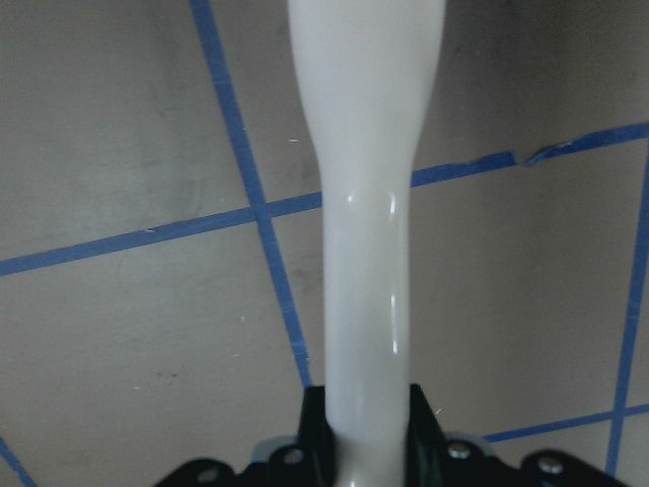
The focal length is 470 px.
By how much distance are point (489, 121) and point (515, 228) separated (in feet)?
0.240

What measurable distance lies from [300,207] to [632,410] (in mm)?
323

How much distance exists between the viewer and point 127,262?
293 millimetres

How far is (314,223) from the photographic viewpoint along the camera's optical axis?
28.7cm

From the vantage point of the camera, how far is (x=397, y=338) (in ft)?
0.408

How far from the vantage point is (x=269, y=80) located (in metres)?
0.247

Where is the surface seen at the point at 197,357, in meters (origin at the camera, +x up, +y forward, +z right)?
(-0.079, 0.331, -0.091)

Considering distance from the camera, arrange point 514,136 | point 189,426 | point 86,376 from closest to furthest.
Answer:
1. point 514,136
2. point 86,376
3. point 189,426

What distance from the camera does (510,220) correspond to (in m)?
0.293

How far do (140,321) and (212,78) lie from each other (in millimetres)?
167

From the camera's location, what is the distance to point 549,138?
0.270 meters

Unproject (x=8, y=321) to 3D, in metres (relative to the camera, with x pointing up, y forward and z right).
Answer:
(-0.050, 0.309, -0.209)

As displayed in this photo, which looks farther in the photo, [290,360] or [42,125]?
[290,360]

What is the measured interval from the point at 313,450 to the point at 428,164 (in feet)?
0.641

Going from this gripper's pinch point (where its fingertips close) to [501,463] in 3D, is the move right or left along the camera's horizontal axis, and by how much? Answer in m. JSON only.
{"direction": "right", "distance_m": 0.030}

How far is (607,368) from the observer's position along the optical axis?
0.357 m

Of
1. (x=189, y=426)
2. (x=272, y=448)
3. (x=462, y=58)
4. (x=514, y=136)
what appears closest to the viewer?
(x=272, y=448)

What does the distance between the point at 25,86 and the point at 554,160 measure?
0.293m

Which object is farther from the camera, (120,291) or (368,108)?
(120,291)

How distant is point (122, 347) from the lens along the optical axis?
32.3 centimetres

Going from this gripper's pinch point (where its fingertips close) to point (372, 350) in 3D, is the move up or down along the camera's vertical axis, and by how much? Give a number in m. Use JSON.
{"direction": "up", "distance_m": 0.030}

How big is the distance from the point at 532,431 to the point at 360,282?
0.340 meters

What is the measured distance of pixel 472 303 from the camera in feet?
1.056

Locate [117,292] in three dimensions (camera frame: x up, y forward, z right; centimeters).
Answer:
(-3.1, 30.3, -13.4)

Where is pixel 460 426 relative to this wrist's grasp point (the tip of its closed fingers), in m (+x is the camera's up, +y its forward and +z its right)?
(-0.088, 0.217, 0.096)

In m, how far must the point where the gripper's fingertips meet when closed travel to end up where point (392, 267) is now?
0.064

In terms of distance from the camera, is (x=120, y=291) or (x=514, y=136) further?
(x=120, y=291)
